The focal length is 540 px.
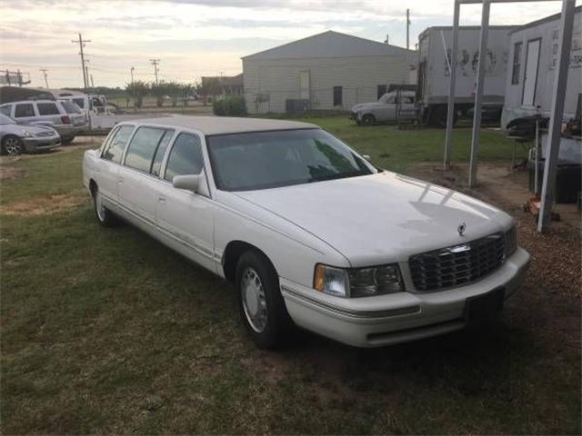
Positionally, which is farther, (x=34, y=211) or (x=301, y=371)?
(x=34, y=211)

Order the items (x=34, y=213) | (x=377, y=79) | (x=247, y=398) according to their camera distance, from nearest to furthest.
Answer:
1. (x=247, y=398)
2. (x=34, y=213)
3. (x=377, y=79)

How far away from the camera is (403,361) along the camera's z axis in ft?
11.3

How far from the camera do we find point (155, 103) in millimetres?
66438

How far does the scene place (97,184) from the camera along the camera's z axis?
691 cm

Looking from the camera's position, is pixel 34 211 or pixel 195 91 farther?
pixel 195 91

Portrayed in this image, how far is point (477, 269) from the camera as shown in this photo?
3.31 meters

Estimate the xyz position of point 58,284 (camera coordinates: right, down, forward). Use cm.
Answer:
(-220, 63, 513)

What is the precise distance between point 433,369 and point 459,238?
830 millimetres

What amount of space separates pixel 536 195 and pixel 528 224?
0.75 meters

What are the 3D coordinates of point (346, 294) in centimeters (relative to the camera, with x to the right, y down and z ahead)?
(31, 43, 302)

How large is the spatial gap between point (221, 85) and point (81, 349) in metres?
72.0

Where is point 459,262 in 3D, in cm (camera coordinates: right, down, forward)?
(100, 26, 320)

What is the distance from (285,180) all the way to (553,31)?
10.4m

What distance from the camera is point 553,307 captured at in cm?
415

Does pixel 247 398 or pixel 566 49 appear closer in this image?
pixel 247 398

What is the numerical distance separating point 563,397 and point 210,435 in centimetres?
195

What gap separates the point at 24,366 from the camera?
361cm

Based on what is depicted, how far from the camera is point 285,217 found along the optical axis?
11.3 feet

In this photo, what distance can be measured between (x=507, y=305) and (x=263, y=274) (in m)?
2.03

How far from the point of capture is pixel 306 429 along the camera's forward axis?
2.84 m

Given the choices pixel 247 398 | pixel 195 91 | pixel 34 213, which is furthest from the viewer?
pixel 195 91

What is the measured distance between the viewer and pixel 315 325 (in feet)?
10.4
